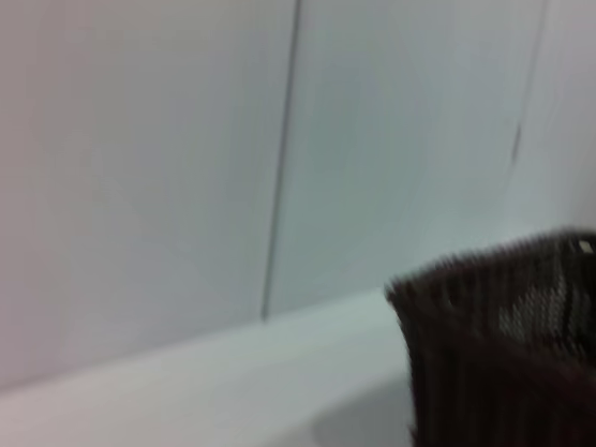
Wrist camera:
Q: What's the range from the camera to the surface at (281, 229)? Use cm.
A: Approximately 60.4 centimeters.
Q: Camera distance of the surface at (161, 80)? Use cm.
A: 47.5 centimeters or so.
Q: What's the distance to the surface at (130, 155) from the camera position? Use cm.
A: Estimated at 47.7 centimeters.
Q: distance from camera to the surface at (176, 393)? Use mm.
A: Close to 499 millimeters.
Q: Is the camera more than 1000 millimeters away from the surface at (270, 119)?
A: Nope
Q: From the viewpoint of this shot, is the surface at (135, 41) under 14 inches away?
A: Nope
